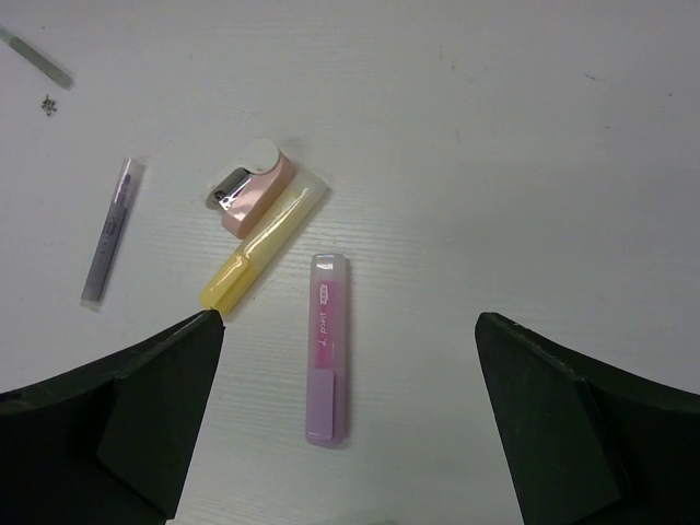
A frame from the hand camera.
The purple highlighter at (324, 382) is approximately 22 mm in width.
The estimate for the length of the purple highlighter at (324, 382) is 115 mm.
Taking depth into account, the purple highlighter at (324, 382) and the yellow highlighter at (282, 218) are 110 mm apart.
